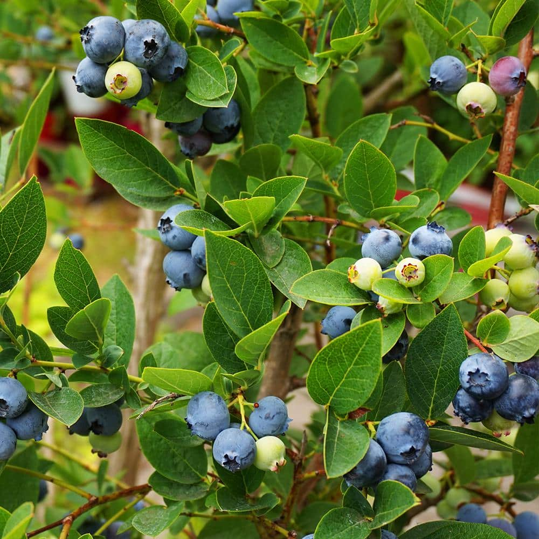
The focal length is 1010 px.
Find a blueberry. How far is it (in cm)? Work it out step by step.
Pixel: (402, 437)
Opposite edges: (395, 413), (410, 463)
Span in pixels = sqrt((410 - 395)^2 + (463 - 413)^2) = 52 px
Physical span ≈ 1.5 cm
Distance = focal length * physical span / span in pixels = 1010 * 1.5 / 52 = 29.1 cm
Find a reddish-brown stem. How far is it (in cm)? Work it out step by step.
Pixel: (509, 137)
Opposite edges: (491, 228), (530, 30)
Span in pixels = sqrt((530 - 491)^2 + (228 - 30)^2) = 202 px
Physical span ≈ 7.3 cm
Distance = focal length * physical span / span in pixels = 1010 * 7.3 / 202 = 36.5 cm
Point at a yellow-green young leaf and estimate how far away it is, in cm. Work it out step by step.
Pixel: (347, 368)
Opposite edges: (323, 404), (379, 320)
Span in pixels = sqrt((379 - 323)^2 + (404 - 320)^2) = 101 px
Physical span ≈ 2.9 cm
Distance = focal length * physical span / span in pixels = 1010 * 2.9 / 101 = 29.0 cm
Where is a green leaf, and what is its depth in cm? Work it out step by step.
Pixel: (131, 159)
Opposite edges: (75, 120), (178, 201)
Span in pixels = sqrt((178 - 75)^2 + (201 - 120)^2) = 131 px
Physical span ≈ 4.5 cm
Distance = focal length * physical span / span in pixels = 1010 * 4.5 / 131 = 34.7 cm
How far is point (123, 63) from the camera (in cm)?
32.2
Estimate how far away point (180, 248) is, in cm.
34.6
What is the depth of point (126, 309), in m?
0.36
